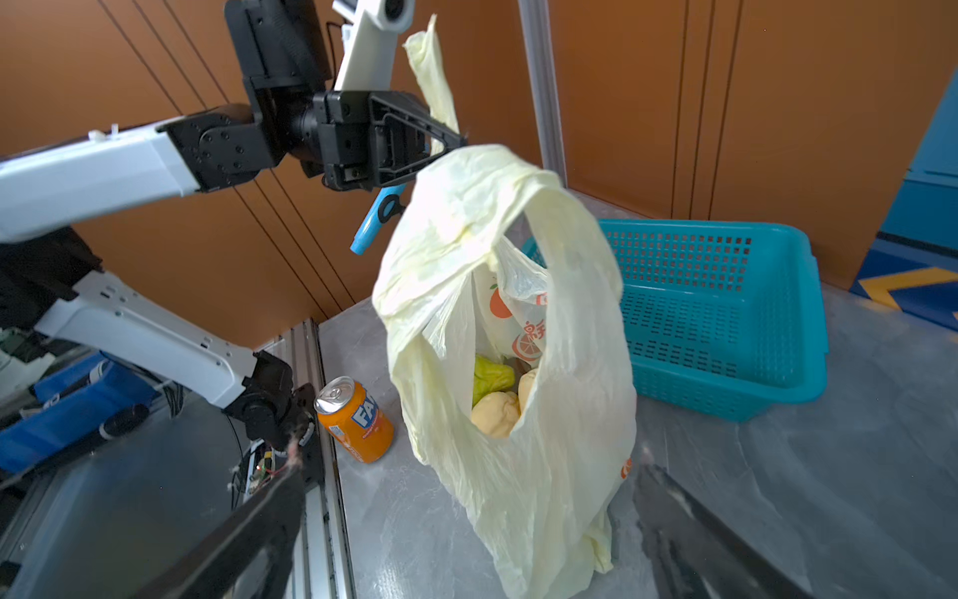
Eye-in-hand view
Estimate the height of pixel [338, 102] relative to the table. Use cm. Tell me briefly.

Its height is 40.0 cm.

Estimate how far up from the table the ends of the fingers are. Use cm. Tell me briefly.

I'd estimate 32.8 cm.

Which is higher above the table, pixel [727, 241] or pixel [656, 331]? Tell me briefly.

Pixel [727, 241] is higher.

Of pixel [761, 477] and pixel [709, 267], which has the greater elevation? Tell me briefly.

Pixel [709, 267] is higher.

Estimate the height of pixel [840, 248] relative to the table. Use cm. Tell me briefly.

It's 3.7 cm up.

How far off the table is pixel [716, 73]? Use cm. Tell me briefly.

Its height is 24.9 cm.

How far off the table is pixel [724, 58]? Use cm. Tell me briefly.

It's 26.6 cm up.

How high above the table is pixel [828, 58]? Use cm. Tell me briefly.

It's 25.9 cm up.

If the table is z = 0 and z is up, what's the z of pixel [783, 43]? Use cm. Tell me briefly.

Its height is 27.7 cm.

